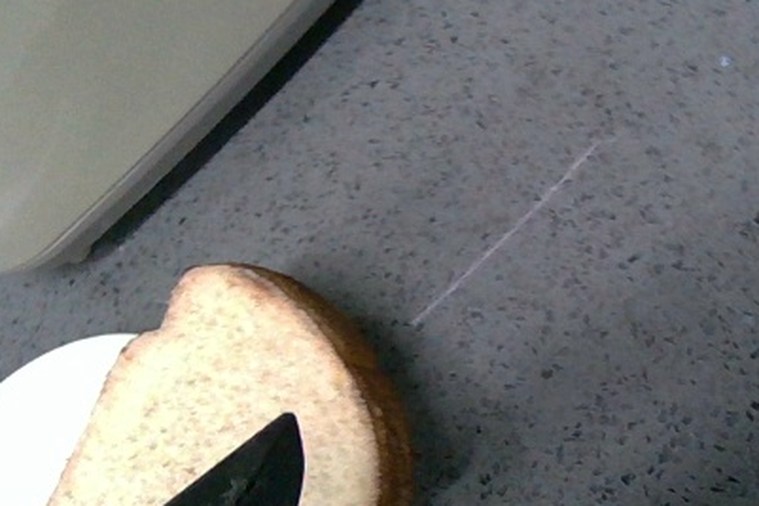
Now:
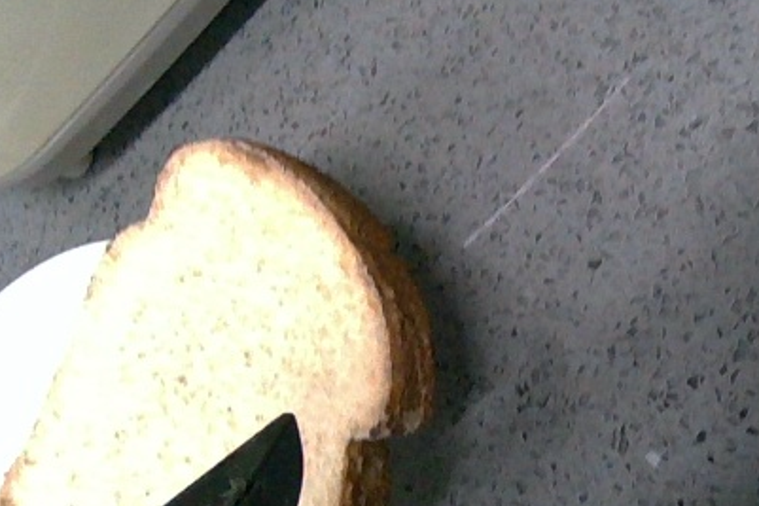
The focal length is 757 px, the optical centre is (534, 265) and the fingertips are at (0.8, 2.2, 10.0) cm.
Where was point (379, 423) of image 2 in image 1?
out of view
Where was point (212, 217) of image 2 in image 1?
[220, 332]
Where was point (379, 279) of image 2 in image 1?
[369, 400]
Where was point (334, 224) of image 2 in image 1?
[330, 350]
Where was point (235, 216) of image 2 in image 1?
[241, 333]
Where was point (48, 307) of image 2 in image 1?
[56, 390]
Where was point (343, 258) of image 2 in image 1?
[338, 379]
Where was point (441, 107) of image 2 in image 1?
[418, 224]
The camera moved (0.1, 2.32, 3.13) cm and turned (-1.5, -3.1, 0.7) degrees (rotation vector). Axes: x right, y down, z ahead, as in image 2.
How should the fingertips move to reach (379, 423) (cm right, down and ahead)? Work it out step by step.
In image 1: out of view, so can't triangulate
Depth by eye ≈ 13.0 cm
Right of the camera = (x - centre x) · depth / focal length = (379 - 534) · 13.0 / 757 = -2.7 cm
Down from the camera = (y - centre y) · depth / focal length = (423 - 265) · 13.0 / 757 = 2.7 cm
Offset = (right, down, depth) - fingertips = (-2.7, 2.7, 13.0) - (0.8, 2.2, 10.0) = (-3.5, 0.5, 3.0) cm
Would closing now pinch that exact spot? no
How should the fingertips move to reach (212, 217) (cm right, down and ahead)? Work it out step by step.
In image 1: (220, 332)
Lens distortion: small
With the camera's turn undone = (220, 332) rotated by (1.5, 3.1, -0.7) degrees = (268, 314)
Parallax in y = 314 - 217 = 97 px
Pixels from centre = 314 - 265 = 49 px
Depth = (focal length · move down - pixels from centre · move ahead) / parallax = (757 · 2.32 - 49 · 3.13) / 97 = (1756.24 - 153.37) / 97 = 1602.87 / 97 = 16.5 cm
Right of the camera = (x - centre x) · depth / focal length = (212 - 534) · 16.5 / 757 = -7.0 cm
Down from the camera = (y - centre y) · depth / focal length = (217 - 265) · 16.5 / 757 = -1.0 cm
Offset = (right, down, depth) - fingertips = (-7.0, -1.0, 16.5) - (0.8, 2.2, 10.0) = (-7.8, -3.2, 6.5) cm
Would closing now pinch that exact spot? no
